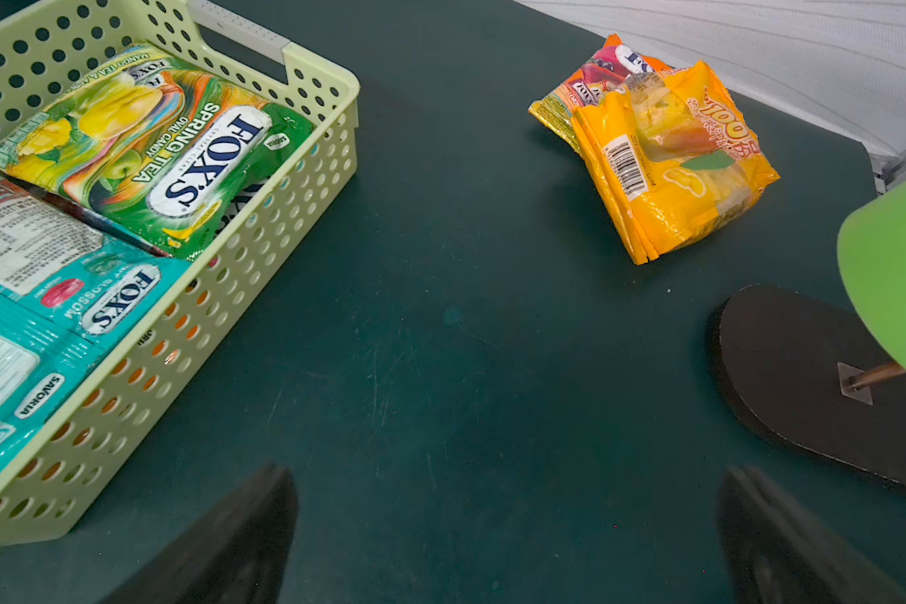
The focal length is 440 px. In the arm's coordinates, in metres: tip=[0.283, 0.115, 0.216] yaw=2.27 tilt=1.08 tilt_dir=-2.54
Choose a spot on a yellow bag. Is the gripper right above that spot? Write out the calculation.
Yellow bag: pixel (671, 149)
Spot straight below the gripper: (435, 541)
Error right in the picture ≈ 0.173 m
Error up in the picture ≈ 0.266 m
Picture right, in the arm's axes = (cos(yaw), sin(yaw)) = (cos(2.27), sin(2.27)) = (-0.644, 0.765)
Picture up, in the arm's axes = (-sin(yaw), cos(yaw)) = (-0.765, -0.644)
Move = error right × picture right + error up × picture up = 0.173 × (-0.644, 0.765) + 0.266 × (-0.765, -0.644) = (-0.315, -0.039) m
Goal = tip + move = (0.283, 0.115) + (-0.315, -0.039) = (-0.032, 0.076) m
Distance to move = √((-0.315)² + (-0.039)²) = 0.317 m
Lined up (within 0.02 m)? 0.317 ≥ 0.02, so no
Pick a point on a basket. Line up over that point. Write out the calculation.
Basket: pixel (0, 75)
Spot straight below the gripper: (435, 541)
Error right in the picture ≈ -0.304 m
Error up in the picture ≈ 0.226 m
Picture right, in the arm's axes = (cos(yaw), sin(yaw)) = (cos(2.27), sin(2.27)) = (-0.644, 0.765)
Picture up, in the arm's axes = (-sin(yaw), cos(yaw)) = (-0.765, -0.644)
Move = error right × picture right + error up × picture up = -0.304 × (-0.644, 0.765) + 0.226 × (-0.765, -0.644) = (0.023, -0.378) m
Goal = tip + move = (0.283, 0.115) + (0.023, -0.378) = (0.306, -0.263) m
Distance to move = √(0.023² + (-0.378)²) = 0.379 m
Lined up before moving (within 0.02 m)? 0.379 ≥ 0.02, so no
